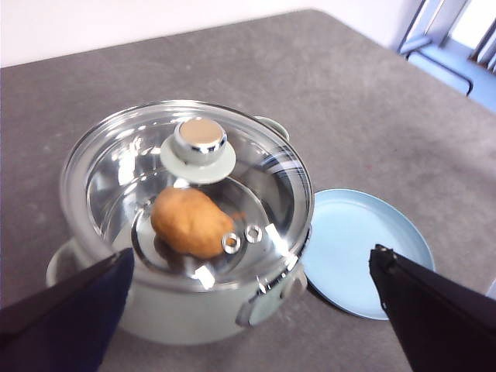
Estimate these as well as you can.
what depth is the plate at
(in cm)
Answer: The plate lies at roughly 53.2 cm from the camera.
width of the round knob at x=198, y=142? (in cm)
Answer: The true width of the round knob at x=198, y=142 is 4.5 cm.
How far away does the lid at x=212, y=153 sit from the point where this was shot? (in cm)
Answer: The depth of the lid at x=212, y=153 is 31.1 cm.
